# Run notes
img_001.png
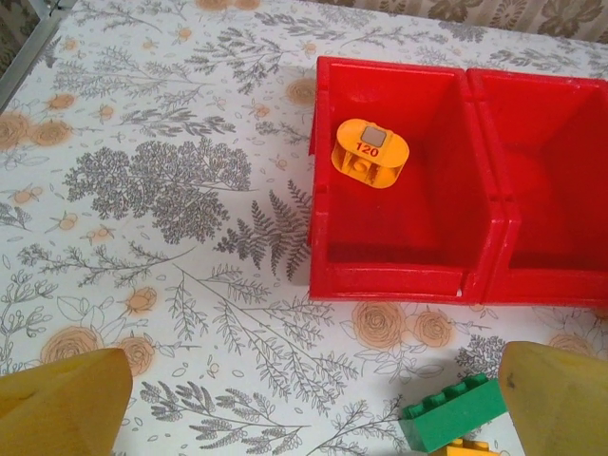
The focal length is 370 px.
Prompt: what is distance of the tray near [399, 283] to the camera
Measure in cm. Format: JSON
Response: {"estimate_cm": 25}

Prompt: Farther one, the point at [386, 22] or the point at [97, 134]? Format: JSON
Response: {"estimate": "point at [386, 22]"}

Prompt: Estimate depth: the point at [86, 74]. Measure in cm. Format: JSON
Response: {"estimate_cm": 37}

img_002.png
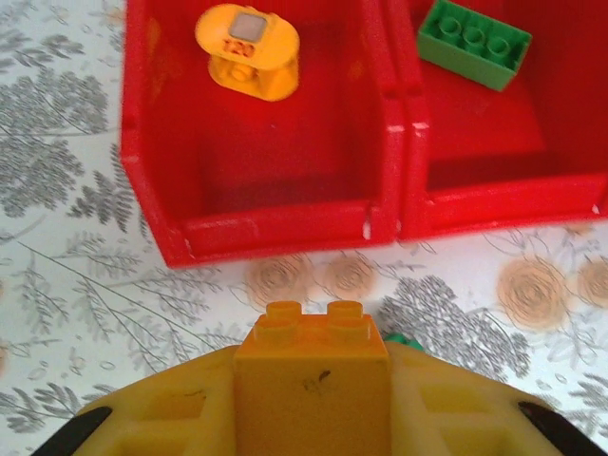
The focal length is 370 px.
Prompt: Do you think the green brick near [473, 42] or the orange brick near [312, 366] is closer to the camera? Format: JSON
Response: {"estimate": "orange brick"}

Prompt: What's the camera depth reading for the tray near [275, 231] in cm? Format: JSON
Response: {"estimate_cm": 19}

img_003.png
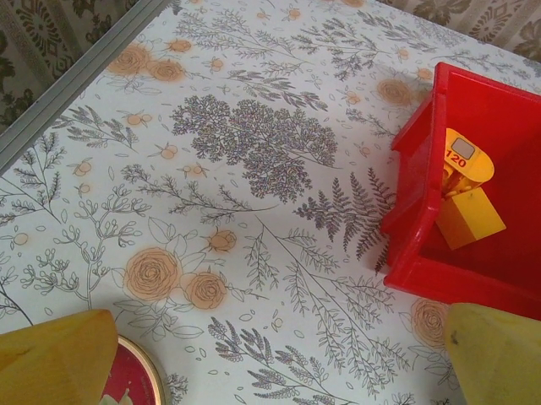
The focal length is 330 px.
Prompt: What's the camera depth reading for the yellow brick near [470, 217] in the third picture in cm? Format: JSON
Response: {"estimate_cm": 26}

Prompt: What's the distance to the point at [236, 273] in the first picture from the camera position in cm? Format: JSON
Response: {"estimate_cm": 29}

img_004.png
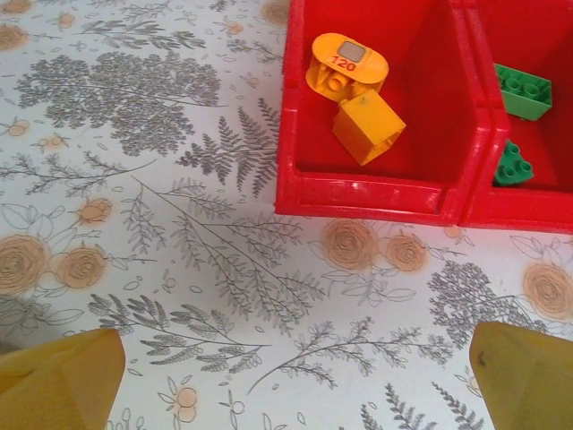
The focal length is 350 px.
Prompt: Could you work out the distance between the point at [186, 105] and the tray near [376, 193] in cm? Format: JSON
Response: {"estimate_cm": 17}

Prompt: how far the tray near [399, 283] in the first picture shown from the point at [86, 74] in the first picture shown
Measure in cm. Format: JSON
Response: {"estimate_cm": 36}

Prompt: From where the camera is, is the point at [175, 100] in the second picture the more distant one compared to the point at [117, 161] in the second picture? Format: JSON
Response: {"estimate": false}

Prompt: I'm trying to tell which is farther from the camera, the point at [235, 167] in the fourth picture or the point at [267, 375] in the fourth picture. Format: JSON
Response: {"estimate": "point at [235, 167] in the fourth picture"}

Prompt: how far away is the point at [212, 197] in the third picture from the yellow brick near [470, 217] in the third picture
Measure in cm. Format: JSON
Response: {"estimate_cm": 21}

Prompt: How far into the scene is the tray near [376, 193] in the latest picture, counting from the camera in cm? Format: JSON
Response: {"estimate_cm": 22}

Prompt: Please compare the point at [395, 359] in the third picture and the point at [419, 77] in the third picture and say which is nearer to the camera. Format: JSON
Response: {"estimate": "point at [395, 359] in the third picture"}

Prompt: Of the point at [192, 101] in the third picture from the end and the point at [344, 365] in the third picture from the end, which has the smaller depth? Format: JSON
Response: {"estimate": "point at [344, 365] in the third picture from the end"}

